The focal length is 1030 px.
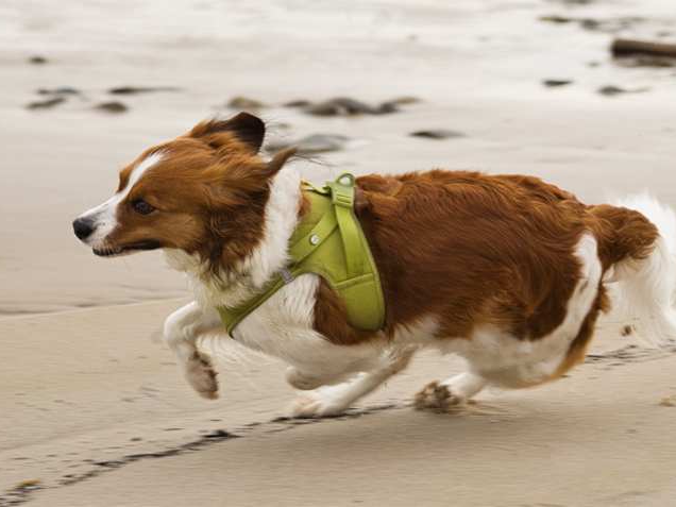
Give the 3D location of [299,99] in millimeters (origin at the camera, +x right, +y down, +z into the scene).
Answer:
(-405, -1609, 10776)

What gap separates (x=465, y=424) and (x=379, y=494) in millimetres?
696

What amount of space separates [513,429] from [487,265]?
66cm

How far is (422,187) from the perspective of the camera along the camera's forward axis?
11.8 ft

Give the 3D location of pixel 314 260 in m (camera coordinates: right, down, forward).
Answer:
(-0.08, 0.02, 3.43)

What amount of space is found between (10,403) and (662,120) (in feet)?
24.3

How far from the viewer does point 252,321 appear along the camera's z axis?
350cm

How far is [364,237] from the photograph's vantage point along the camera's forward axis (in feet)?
11.3

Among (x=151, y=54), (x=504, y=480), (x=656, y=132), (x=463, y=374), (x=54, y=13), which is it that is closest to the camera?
(x=504, y=480)

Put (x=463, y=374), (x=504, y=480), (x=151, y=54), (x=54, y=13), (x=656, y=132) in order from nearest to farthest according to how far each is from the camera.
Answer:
(x=504, y=480) → (x=463, y=374) → (x=656, y=132) → (x=151, y=54) → (x=54, y=13)

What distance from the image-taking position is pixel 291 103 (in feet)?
34.5

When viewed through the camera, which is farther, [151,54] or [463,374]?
[151,54]

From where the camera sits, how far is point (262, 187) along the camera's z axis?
340 centimetres

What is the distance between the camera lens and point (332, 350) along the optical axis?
3.50 m

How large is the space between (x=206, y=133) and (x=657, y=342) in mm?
1950

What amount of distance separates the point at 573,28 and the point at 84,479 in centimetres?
1372

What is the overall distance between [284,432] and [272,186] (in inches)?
38.2

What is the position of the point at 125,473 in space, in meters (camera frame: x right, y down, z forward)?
(-0.71, 0.74, 3.46)

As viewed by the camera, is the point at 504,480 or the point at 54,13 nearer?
the point at 504,480

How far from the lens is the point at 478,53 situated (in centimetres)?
1377

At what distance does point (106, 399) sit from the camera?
4.11 meters

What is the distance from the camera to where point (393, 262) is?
11.4 ft

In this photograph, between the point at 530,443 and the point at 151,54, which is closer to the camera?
the point at 530,443
